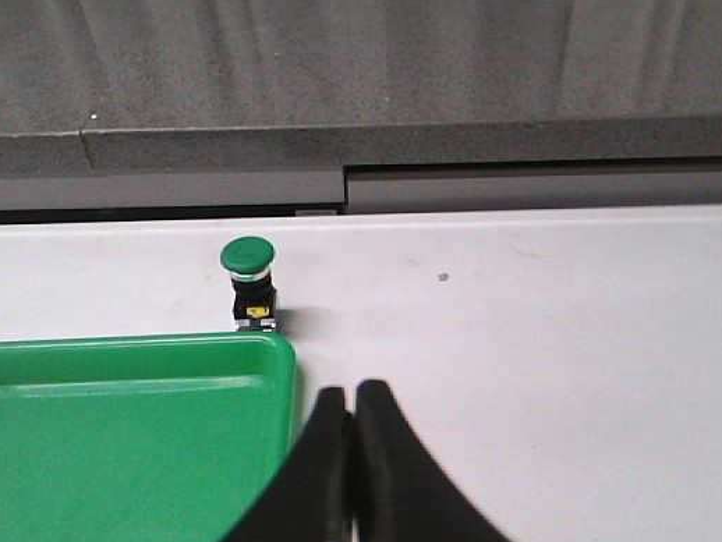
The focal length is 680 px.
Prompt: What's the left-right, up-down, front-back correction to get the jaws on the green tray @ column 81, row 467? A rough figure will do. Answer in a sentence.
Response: Getting the fingertips onto the green tray requires moving 17 centimeters left, 21 centimeters down and 26 centimeters forward.

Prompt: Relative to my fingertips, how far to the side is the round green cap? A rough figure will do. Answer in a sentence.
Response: The lateral move that lines the hand up with the round green cap is 8 centimeters left.

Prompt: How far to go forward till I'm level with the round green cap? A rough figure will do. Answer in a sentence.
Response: Along the gripper's pointing direction, the round green cap lies ahead of the fingertips by 35 centimeters.

